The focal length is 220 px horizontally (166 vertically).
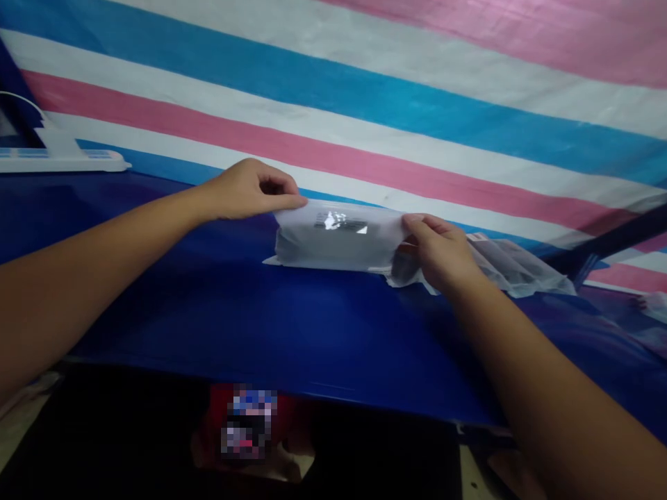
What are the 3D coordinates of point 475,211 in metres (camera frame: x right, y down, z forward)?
(0.300, -0.111, 0.509)

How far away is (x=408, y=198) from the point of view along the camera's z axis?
486 mm

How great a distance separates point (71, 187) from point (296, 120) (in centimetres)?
43.7

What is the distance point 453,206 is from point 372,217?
0.30 meters

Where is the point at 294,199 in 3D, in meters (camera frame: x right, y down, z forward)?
(-0.044, -0.074, 0.234)

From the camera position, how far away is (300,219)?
257 mm

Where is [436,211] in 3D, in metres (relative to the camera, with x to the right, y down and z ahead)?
(0.218, -0.112, 0.501)

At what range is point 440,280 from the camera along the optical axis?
272mm

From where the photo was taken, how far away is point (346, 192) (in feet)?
1.55

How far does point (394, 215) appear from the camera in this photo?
29.6 centimetres

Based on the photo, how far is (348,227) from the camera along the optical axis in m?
0.28

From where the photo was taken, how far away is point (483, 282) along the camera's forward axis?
252 millimetres

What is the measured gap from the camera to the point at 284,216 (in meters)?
0.26

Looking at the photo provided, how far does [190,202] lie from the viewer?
18.4 centimetres
